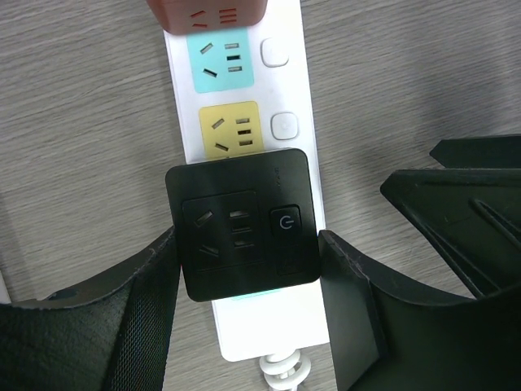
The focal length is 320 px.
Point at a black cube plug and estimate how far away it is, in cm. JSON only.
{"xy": [242, 213], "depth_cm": 13.2}
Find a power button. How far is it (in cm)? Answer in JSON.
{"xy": [286, 226], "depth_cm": 13.4}
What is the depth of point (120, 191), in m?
0.21
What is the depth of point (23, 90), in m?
0.20
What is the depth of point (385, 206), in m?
0.23
